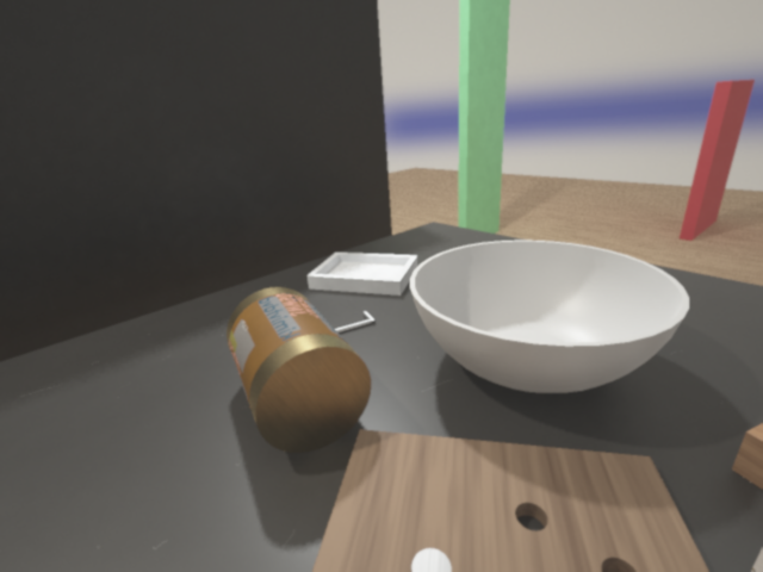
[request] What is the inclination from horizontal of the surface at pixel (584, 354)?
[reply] 77°.
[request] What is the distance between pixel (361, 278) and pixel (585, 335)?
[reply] 8.2 inches.
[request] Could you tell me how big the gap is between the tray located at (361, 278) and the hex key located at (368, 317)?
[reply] 1.8 inches.
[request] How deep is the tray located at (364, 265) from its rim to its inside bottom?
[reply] 0.4 inches.
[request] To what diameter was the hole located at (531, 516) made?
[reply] 0.5 inches.
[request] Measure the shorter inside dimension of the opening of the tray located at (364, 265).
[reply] 2.5 inches.
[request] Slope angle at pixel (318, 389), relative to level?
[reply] 90°.
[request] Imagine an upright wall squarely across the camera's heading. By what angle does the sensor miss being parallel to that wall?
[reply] 24°.
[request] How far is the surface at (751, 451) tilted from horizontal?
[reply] 90°.
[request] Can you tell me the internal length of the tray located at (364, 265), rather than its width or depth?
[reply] 3.5 inches.
